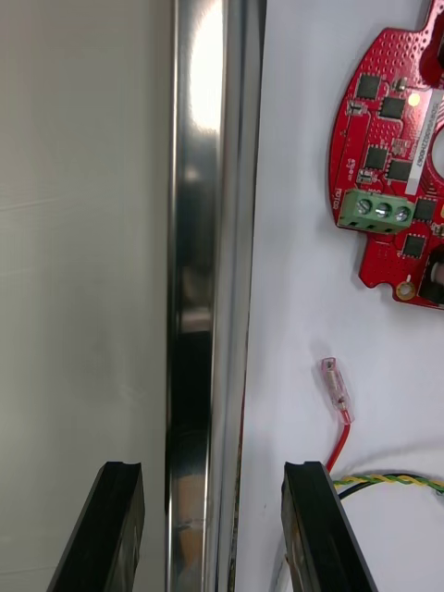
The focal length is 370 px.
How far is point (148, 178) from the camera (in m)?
0.103
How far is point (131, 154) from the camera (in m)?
0.102
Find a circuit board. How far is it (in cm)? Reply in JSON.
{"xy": [381, 169], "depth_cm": 10.2}
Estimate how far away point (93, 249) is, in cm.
10.8
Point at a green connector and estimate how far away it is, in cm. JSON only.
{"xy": [356, 208], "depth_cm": 10.1}
